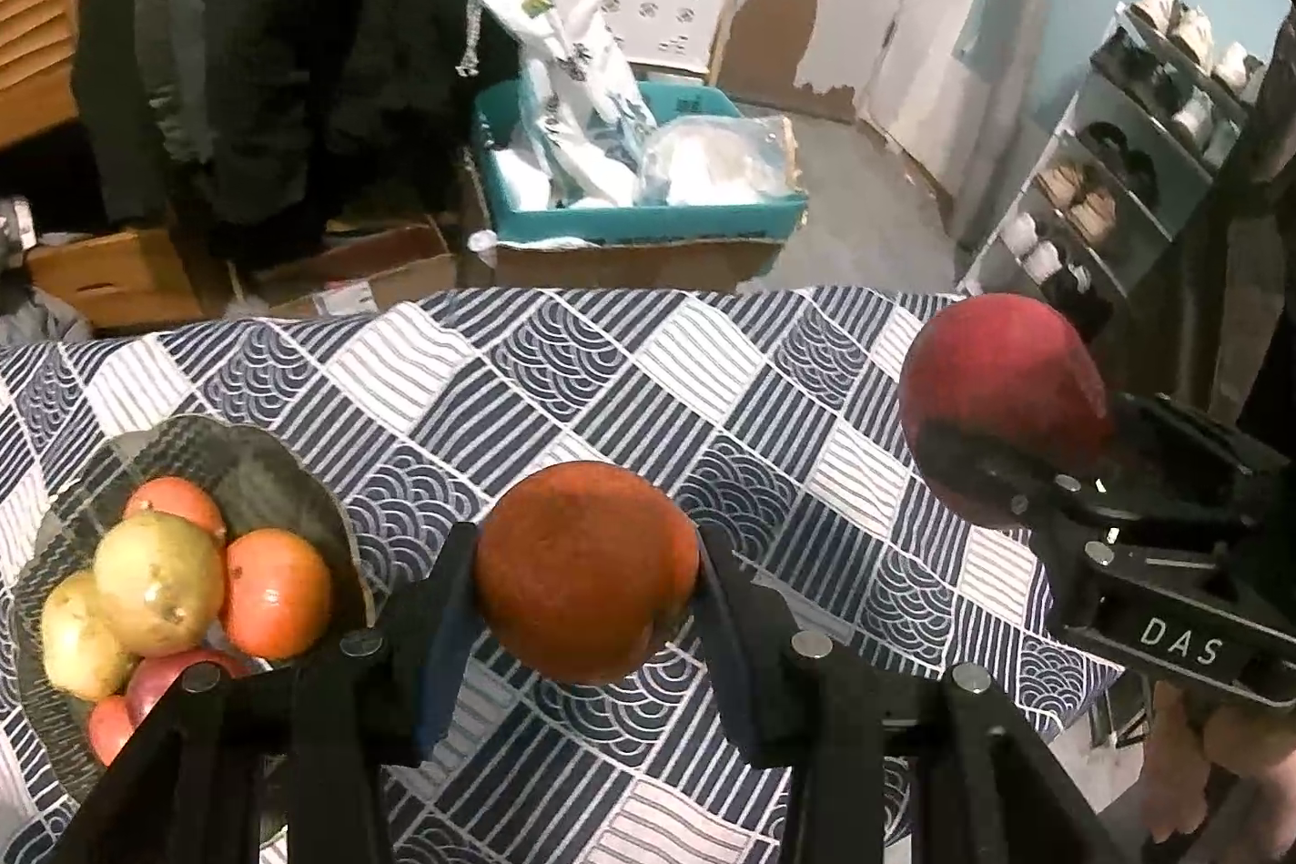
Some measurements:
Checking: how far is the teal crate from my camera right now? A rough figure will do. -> Around 59 centimeters.
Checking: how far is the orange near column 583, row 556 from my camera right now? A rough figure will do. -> Around 10 centimeters.
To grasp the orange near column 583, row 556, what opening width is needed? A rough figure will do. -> Around 4 centimeters.
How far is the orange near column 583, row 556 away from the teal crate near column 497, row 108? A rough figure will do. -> Around 62 centimeters.
